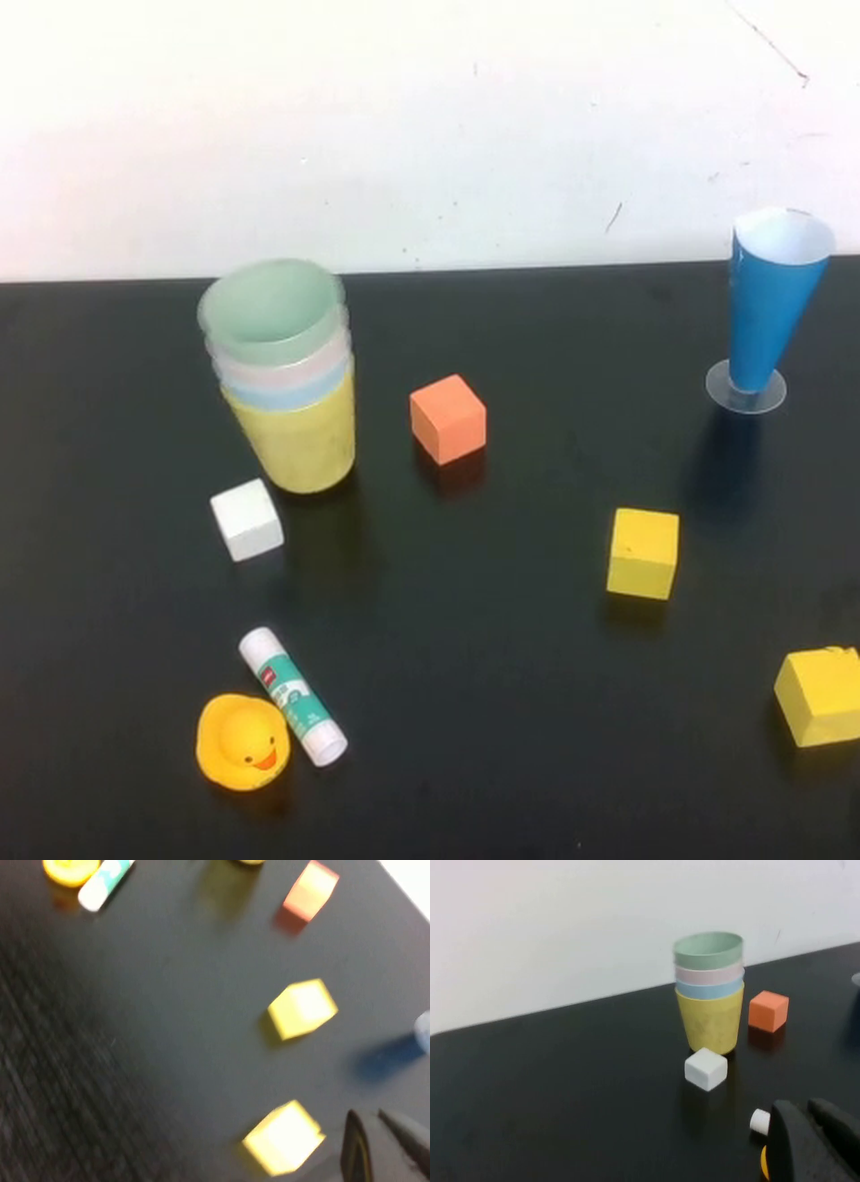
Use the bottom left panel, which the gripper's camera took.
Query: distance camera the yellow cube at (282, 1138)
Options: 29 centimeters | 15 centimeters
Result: 29 centimeters
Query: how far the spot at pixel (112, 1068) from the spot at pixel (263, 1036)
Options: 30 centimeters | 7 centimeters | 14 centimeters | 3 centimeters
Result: 14 centimeters
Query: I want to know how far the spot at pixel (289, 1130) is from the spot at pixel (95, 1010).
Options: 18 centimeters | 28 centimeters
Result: 18 centimeters
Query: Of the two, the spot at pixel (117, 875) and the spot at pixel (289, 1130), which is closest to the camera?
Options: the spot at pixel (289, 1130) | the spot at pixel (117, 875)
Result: the spot at pixel (289, 1130)
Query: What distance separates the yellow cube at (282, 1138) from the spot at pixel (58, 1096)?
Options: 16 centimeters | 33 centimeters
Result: 16 centimeters
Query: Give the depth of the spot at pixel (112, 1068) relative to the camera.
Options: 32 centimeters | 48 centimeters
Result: 32 centimeters
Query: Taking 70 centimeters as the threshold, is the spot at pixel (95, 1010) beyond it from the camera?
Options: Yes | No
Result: No
